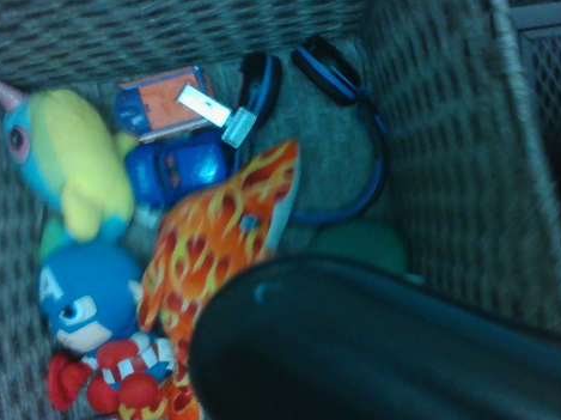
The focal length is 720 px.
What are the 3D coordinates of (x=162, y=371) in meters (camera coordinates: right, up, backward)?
(-0.101, -0.138, -0.625)

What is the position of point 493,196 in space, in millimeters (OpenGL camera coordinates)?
(121, 8, -411)

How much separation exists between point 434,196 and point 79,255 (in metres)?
0.29

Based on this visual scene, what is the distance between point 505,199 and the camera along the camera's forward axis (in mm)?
395

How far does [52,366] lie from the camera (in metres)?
0.62

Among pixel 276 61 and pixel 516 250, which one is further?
pixel 276 61

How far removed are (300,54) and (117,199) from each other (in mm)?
196

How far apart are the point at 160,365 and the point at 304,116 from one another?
249 mm

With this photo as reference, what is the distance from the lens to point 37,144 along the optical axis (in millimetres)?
583

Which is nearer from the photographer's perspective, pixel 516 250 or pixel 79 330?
pixel 516 250

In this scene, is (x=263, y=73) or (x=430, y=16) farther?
(x=263, y=73)

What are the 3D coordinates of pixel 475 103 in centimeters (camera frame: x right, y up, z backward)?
(10.9, 5.9, -40.2)

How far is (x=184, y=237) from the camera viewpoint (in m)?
0.59

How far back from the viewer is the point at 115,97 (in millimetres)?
636

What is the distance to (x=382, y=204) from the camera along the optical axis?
0.65 metres

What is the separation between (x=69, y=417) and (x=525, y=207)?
45.6cm

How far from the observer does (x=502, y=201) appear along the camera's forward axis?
0.40 m

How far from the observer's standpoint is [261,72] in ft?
2.01

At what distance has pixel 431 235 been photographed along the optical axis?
0.55 meters

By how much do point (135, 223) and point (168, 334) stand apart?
0.10 meters

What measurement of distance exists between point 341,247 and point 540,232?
0.27 m
